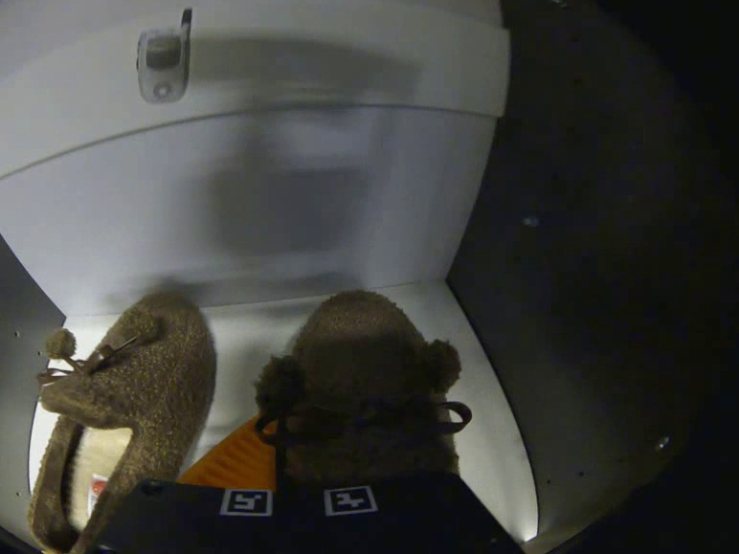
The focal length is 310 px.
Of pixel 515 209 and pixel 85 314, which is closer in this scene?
pixel 515 209

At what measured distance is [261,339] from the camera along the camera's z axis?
0.203 meters

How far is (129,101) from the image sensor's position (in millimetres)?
92

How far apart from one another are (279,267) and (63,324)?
8.75 inches

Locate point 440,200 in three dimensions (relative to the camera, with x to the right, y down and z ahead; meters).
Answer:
(0.047, -0.055, 0.192)

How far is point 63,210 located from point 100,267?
0.059 meters

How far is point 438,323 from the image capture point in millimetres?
220

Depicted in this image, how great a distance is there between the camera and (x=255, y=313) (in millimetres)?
220

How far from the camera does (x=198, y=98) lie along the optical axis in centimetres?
10.6

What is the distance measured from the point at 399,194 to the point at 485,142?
0.217ft

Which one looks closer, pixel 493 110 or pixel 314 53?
pixel 314 53

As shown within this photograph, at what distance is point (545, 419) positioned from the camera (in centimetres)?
13.3

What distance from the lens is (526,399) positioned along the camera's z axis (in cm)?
15.3

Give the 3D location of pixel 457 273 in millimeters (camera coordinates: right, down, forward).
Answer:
(67, -3, 231)

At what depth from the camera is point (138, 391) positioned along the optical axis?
0.344 ft

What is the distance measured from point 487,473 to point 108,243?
288mm

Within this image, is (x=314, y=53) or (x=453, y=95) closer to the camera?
(x=314, y=53)
